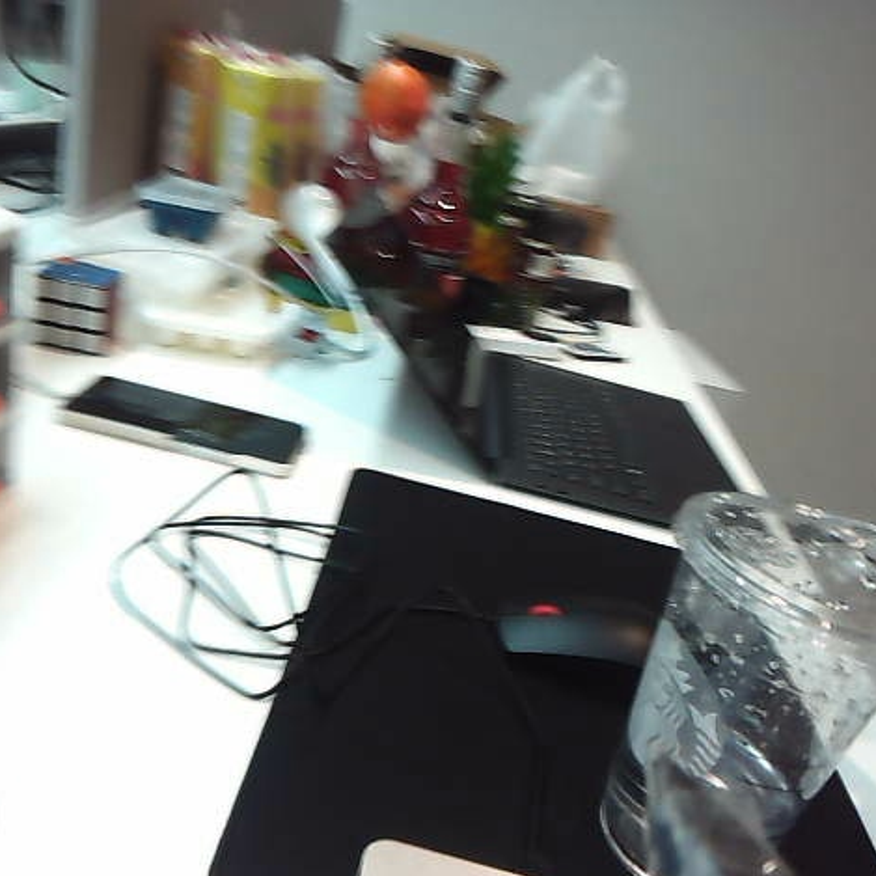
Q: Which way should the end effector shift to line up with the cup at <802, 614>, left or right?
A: Right, judging by the image.
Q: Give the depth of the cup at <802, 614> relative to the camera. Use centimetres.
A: 27.3cm from the camera.
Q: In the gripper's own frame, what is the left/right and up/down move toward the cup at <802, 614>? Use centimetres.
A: Shift 13.9cm right and 9.9cm down.
